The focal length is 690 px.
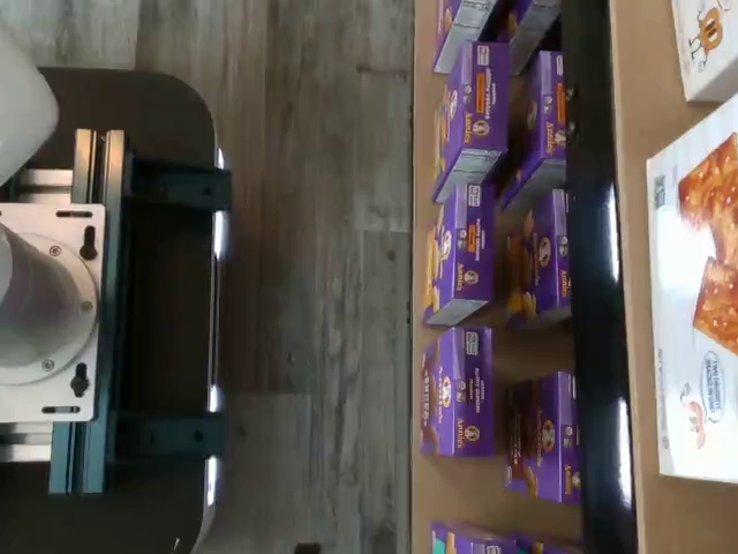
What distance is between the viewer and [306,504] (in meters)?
0.966

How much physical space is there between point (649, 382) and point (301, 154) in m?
0.841

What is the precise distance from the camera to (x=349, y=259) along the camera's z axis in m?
1.045

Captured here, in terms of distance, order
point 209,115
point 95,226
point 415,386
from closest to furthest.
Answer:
point 95,226 < point 209,115 < point 415,386

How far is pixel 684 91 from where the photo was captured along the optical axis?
33.7cm

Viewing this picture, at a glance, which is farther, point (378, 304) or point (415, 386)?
point (378, 304)

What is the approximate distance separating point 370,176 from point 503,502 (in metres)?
0.514

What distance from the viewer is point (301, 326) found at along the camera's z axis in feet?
3.334

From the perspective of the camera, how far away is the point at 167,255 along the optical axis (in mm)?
691

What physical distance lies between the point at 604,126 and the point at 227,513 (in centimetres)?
78.1

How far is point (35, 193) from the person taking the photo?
671 mm

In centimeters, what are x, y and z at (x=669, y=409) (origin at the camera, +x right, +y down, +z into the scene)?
(12.0, 4.9, 29.0)

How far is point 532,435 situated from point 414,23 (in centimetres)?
65.2

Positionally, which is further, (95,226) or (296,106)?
(296,106)

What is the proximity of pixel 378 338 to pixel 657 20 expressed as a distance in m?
0.724

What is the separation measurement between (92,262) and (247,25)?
0.642m

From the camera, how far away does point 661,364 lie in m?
0.298

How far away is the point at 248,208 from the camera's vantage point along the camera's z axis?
1.044m

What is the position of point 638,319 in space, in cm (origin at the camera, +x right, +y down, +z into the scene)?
(11.6, 1.3, 31.1)

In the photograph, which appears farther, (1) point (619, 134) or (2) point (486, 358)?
(2) point (486, 358)

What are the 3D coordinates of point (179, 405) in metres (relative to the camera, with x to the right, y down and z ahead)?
(-0.190, 0.110, 0.665)

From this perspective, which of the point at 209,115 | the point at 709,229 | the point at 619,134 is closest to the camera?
the point at 709,229

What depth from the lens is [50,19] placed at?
1.074 metres
